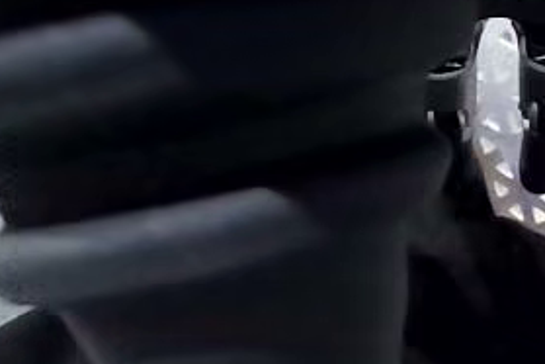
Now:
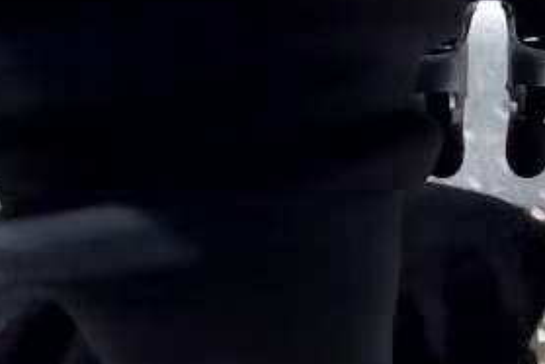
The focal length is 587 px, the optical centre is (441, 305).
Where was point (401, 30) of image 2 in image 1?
on the gripper
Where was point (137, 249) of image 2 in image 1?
on the gripper
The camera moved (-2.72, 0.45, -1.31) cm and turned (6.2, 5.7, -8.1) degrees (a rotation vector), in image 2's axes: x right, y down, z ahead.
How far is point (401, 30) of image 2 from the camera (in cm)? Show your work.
In image 1: it moves with the camera, so can't triangulate
Depth: about 5.4 cm
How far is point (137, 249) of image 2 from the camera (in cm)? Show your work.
In image 1: it moves with the camera, so can't triangulate
Depth: about 4.9 cm
